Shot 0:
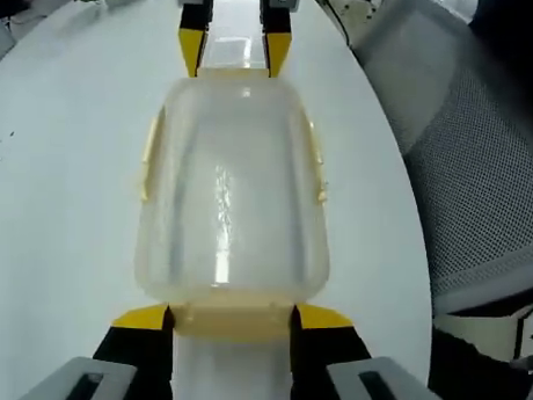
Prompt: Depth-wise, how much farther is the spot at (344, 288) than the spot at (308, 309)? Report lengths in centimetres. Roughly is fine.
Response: 8 centimetres

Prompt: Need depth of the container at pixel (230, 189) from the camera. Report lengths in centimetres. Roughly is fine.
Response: 19 centimetres

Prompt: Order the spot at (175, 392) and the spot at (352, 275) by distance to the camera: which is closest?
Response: the spot at (175, 392)

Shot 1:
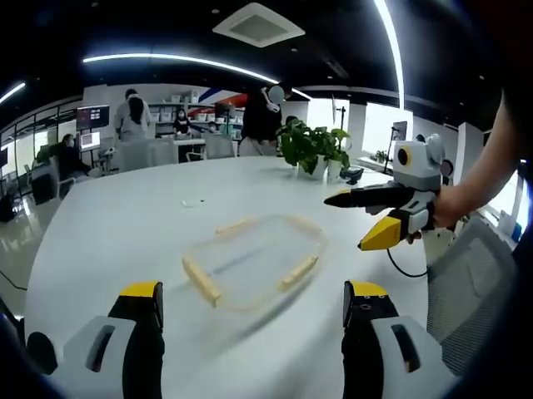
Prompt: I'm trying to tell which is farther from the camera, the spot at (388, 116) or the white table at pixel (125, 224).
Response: the spot at (388, 116)

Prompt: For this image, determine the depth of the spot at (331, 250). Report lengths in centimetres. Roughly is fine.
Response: 32 centimetres

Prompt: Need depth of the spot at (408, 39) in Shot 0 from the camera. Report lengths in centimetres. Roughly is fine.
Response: 28 centimetres

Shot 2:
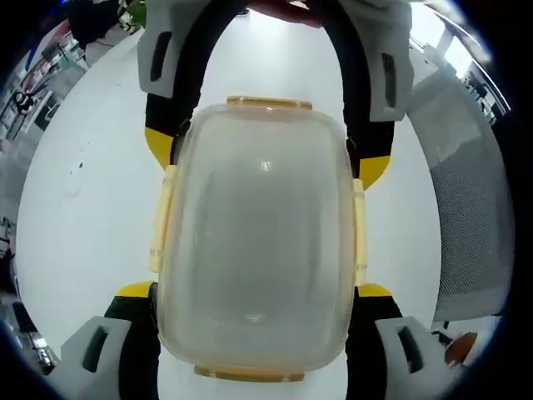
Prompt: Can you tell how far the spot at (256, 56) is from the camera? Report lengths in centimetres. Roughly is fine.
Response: 24 centimetres

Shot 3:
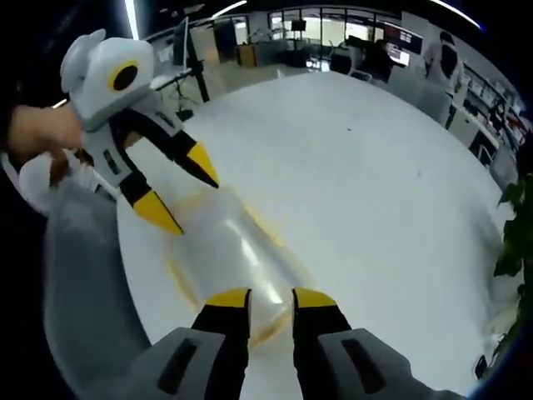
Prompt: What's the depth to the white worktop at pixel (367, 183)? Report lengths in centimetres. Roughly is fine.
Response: 30 centimetres

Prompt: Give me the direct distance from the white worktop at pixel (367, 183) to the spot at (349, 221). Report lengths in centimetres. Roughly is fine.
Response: 10 centimetres

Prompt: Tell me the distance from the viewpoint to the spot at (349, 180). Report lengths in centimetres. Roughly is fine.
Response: 30 centimetres

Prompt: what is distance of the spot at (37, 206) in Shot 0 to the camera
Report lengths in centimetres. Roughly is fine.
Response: 19 centimetres

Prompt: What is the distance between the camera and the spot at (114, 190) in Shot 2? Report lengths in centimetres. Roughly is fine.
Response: 16 centimetres

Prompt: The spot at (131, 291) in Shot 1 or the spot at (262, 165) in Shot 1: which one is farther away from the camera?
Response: the spot at (262, 165) in Shot 1

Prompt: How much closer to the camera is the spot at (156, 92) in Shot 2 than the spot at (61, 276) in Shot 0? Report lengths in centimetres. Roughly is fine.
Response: 10 centimetres

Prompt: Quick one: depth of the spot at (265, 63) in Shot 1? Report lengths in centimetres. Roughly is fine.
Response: 355 centimetres

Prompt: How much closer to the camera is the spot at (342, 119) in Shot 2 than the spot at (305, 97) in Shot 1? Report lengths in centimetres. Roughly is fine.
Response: 534 centimetres

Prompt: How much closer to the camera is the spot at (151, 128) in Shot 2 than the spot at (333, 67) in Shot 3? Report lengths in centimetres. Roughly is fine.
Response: 256 centimetres

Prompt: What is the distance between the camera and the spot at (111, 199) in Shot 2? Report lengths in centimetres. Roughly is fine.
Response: 16 centimetres

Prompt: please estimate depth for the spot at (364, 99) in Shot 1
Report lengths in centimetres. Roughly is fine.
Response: 437 centimetres

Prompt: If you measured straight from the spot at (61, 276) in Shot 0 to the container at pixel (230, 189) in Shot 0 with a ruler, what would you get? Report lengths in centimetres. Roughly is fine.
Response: 19 centimetres

